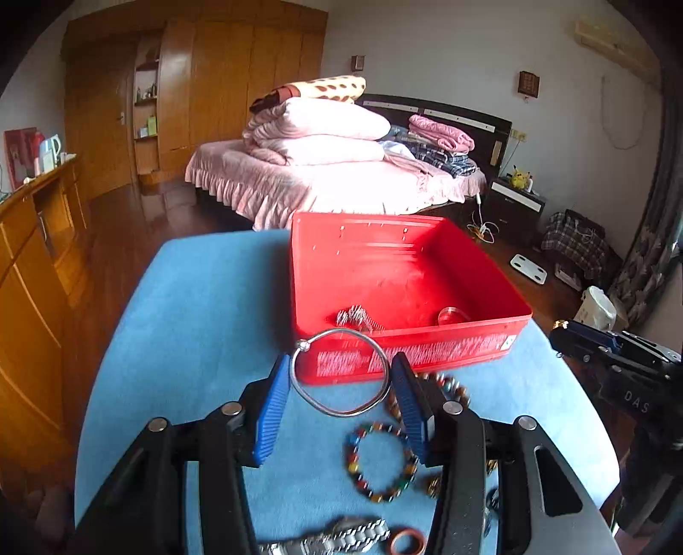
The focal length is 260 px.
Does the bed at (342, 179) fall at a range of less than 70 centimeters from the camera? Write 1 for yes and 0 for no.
0
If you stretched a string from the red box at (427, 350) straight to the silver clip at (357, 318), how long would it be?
9.3 centimeters
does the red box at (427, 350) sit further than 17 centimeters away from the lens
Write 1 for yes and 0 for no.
1
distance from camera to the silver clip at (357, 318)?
28.6 centimeters
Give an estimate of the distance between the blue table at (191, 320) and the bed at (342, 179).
88.8 centimeters
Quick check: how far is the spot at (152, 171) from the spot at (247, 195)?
245.7 centimeters
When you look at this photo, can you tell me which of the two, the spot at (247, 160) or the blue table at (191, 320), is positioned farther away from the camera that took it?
the spot at (247, 160)
